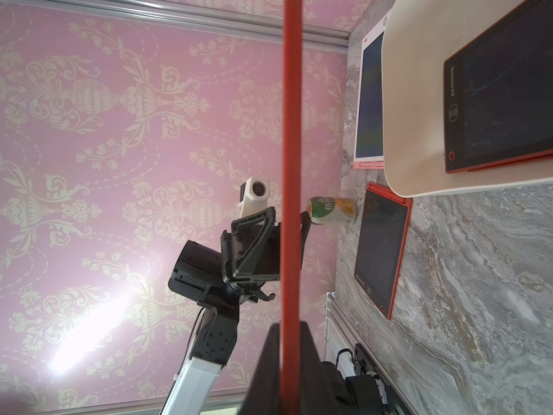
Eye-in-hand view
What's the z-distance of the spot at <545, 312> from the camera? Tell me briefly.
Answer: I'd estimate 8.2in.
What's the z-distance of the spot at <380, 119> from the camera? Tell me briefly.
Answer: I'd estimate 18.2in.
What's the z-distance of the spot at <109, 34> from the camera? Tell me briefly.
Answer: I'd estimate 24.2in.
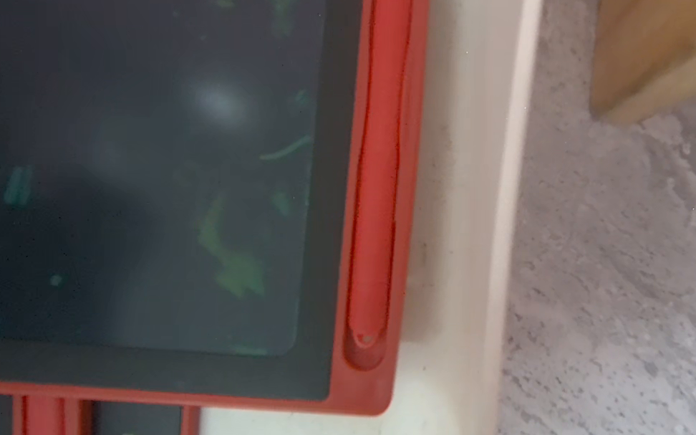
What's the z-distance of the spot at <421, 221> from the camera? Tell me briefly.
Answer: I'd estimate 5.2in.
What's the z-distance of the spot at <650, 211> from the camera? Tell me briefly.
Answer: I'd estimate 4.9in.
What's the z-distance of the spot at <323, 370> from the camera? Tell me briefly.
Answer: I'd estimate 4.6in.
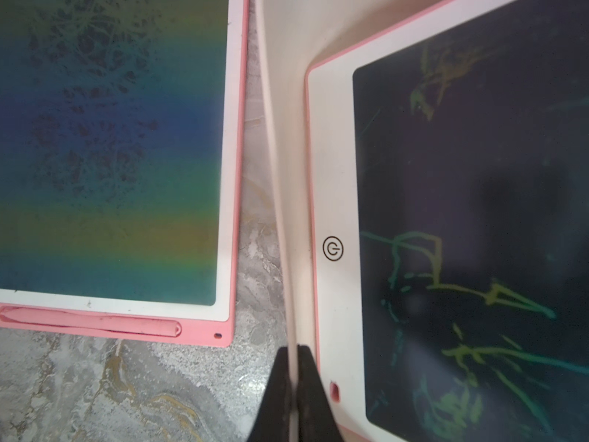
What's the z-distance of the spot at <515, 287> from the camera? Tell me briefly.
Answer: I'd estimate 3.7in.
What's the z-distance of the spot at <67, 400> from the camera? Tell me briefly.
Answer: I'd estimate 6.7in.
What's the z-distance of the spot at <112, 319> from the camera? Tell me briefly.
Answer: I'd estimate 6.3in.
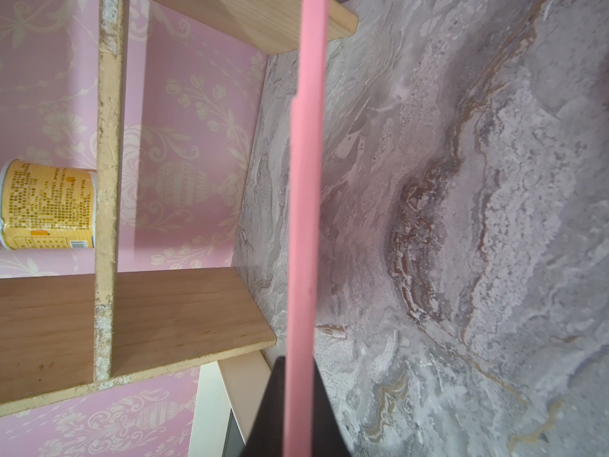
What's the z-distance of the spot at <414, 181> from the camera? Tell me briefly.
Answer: I'd estimate 8.4in.
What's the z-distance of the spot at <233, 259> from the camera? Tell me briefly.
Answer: I'd estimate 20.7in.
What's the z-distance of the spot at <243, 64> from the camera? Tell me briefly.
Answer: I'd estimate 17.7in.
